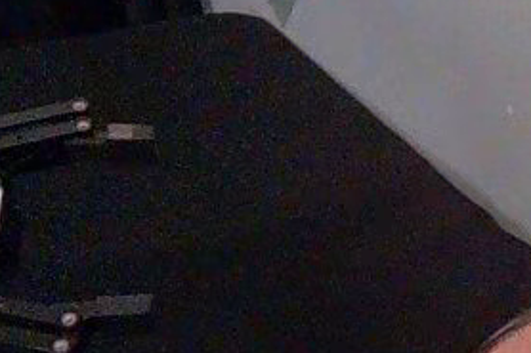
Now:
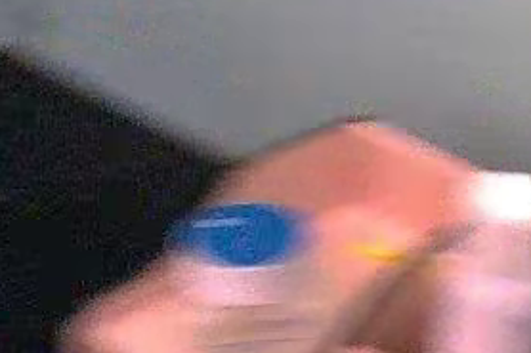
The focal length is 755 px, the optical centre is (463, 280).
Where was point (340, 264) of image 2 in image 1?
out of view
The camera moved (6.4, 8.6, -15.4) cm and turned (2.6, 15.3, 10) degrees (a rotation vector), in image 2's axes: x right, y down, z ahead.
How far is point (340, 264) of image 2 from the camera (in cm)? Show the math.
In image 1: out of view, so can't triangulate
Depth ≈ 40.8 cm
